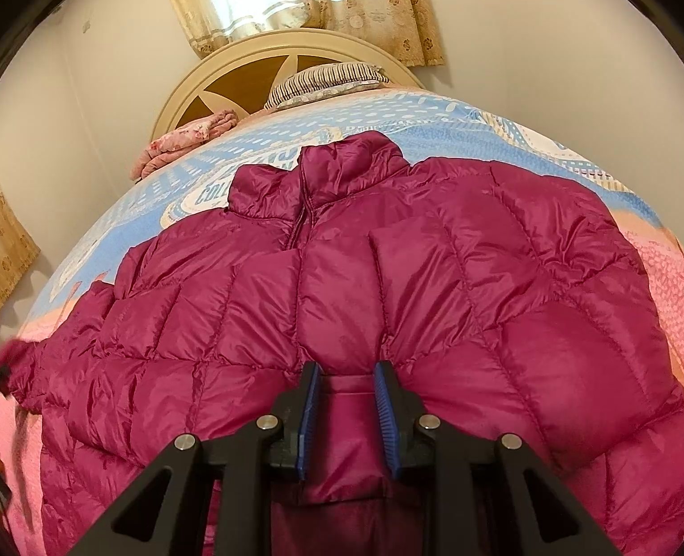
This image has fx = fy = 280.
(1) which of point column 269, row 349 and point column 439, row 223 does the camera see from farther away
Solution: Point column 439, row 223.
(2) What's the depth of point column 374, row 225 in this frame? (Unit: inches) Roughly is fine. Spell it out.
Solution: Seven inches.
(3) Relative to the camera, is point column 543, row 394 nearer than point column 502, row 301?
Solution: Yes.
(4) Using depth, how far is point column 269, row 349 from point column 566, row 177? (Unit: inches) Roughly is fine. Spell it out.
Solution: Thirteen inches.
(5) Tell me how far it is between point column 374, row 225 and point column 543, row 394. (Unit: inches) Roughly is fine. Spell it out.
Solution: Six inches.
